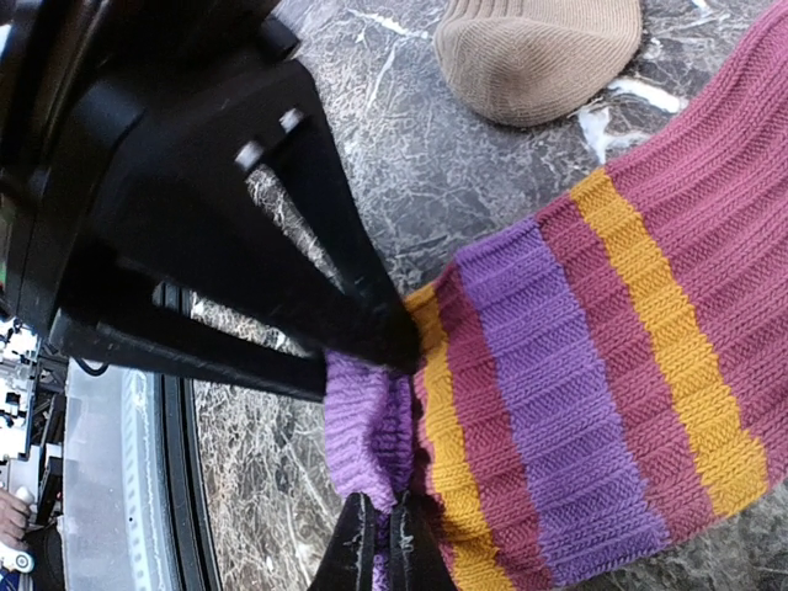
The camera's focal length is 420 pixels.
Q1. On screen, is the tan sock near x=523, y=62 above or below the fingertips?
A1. above

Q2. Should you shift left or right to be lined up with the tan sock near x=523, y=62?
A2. right

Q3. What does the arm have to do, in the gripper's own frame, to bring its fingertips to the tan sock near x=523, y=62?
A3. 3.7 cm right, 10.2 cm up, 5.1 cm forward

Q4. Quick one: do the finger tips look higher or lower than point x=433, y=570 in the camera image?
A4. higher

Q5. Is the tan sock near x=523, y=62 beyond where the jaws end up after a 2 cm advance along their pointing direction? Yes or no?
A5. yes

